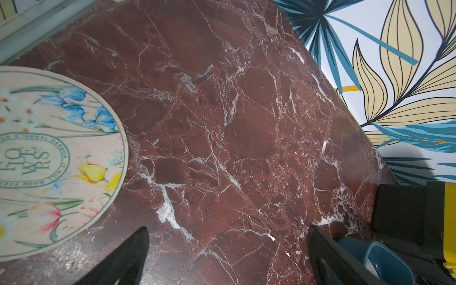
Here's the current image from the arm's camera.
### Distance and direction, both horizontal and vertical, from the gripper's aim to the flower coaster at pixel (48, 153)?
a) left by 19.1 centimetres, then up by 0.0 centimetres
b) right by 19.1 centimetres, then up by 0.0 centimetres
a)

### How much reach is still needed along the approach axis to get level with the flower coaster at pixel (48, 153)?
a) 8.4 centimetres
b) 2.9 centimetres
c) 4.1 centimetres
d) 5.9 centimetres
a)

